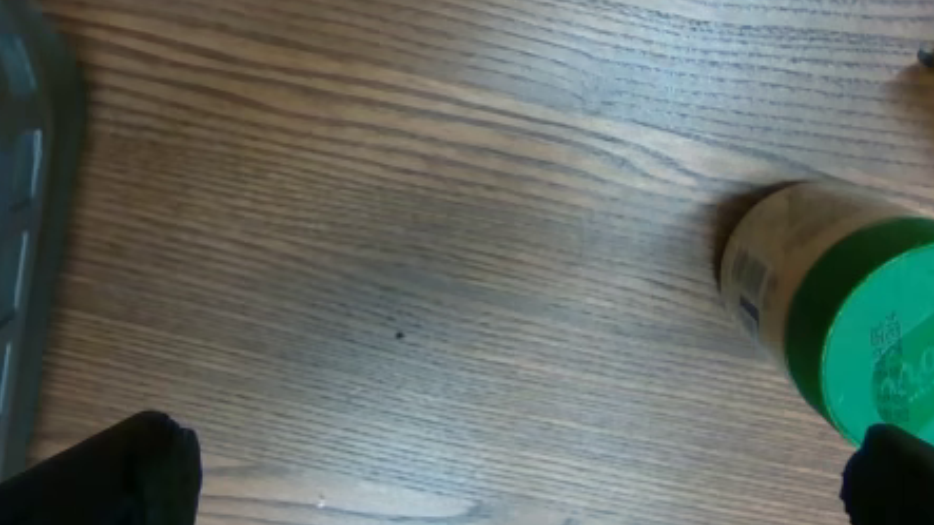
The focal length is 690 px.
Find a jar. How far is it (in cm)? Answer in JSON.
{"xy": [901, 315], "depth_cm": 17.9}
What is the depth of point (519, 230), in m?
0.254
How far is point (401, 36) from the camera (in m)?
0.238
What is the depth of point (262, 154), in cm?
24.5
